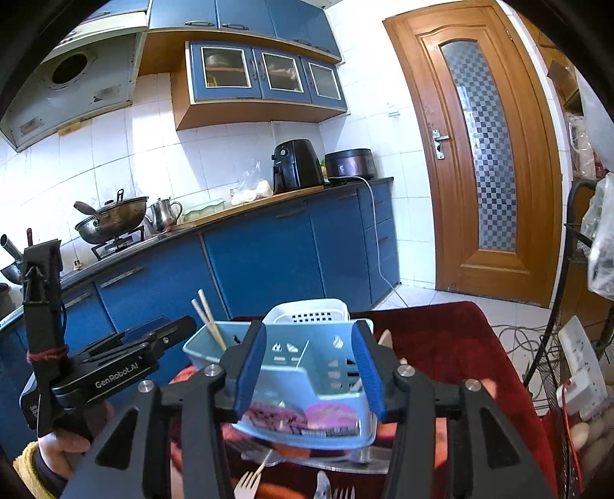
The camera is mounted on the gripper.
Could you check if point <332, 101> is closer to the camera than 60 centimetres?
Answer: nope
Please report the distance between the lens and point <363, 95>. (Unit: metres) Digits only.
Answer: 1.264
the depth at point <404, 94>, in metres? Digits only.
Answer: 1.076
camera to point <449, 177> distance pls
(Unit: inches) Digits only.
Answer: 43.8
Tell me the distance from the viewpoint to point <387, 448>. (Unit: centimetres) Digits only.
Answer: 18.8
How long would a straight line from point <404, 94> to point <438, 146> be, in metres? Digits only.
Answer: 0.407
